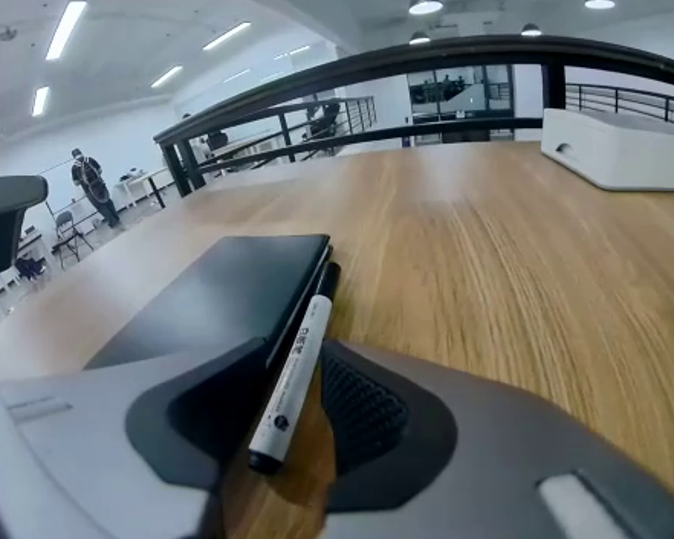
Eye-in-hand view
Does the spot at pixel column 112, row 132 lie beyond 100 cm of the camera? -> yes
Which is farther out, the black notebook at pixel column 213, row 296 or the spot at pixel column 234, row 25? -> spot at pixel column 234, row 25
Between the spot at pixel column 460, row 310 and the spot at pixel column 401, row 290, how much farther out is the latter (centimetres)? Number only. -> 2.5
